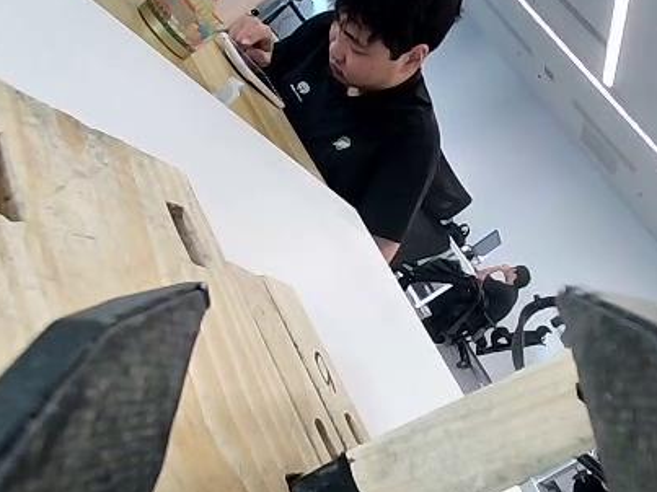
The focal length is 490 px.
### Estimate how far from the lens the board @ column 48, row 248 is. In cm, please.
Around 14.7cm.

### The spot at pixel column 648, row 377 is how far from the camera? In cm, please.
Roughly 6.5cm.

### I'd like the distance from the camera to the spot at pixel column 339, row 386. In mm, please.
Its depth is about 278mm.

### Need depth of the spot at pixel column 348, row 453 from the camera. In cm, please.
The spot at pixel column 348, row 453 sits about 18.4cm away.

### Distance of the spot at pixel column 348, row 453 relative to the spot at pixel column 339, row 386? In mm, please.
93mm or so.

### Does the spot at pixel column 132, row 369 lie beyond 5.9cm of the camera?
yes

